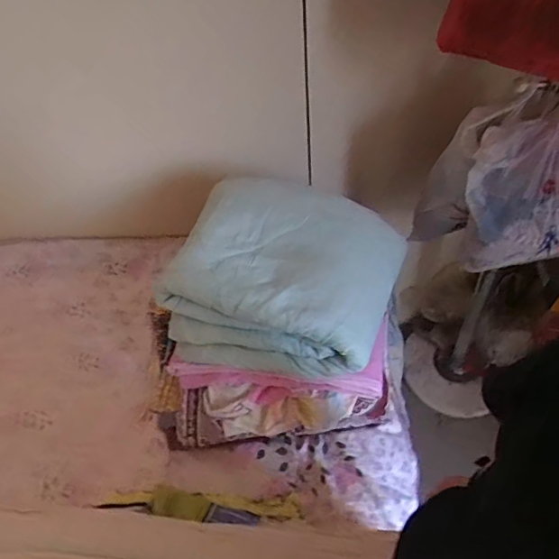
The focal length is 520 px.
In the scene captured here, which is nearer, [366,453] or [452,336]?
[366,453]

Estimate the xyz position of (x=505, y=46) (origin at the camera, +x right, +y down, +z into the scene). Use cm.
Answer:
(33.4, -34.4, 77.1)

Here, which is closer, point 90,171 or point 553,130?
point 553,130

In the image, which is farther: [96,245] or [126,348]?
[96,245]

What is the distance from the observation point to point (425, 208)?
1.044m

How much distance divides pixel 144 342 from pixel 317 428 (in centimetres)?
46.7

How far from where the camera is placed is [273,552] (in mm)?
869

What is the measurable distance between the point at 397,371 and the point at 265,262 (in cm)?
41.5

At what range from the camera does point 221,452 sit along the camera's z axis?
1062mm

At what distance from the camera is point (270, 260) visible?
96.6 centimetres

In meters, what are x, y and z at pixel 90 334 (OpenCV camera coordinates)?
(-0.450, 0.132, 1.244)

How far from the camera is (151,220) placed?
4.599 feet

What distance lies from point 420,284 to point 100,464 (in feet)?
2.981

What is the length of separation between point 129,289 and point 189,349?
374mm

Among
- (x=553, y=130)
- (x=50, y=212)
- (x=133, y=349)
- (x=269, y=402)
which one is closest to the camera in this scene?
(x=553, y=130)

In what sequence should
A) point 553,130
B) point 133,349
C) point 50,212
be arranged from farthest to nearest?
point 50,212
point 133,349
point 553,130

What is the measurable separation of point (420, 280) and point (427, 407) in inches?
13.76

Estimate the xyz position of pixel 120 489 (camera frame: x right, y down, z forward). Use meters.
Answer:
(-0.315, 0.415, 1.034)

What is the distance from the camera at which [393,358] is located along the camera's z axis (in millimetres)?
1158

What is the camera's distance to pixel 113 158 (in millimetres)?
1272

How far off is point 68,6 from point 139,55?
0.503 ft

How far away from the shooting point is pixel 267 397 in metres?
0.992

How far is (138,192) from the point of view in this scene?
1.338 meters
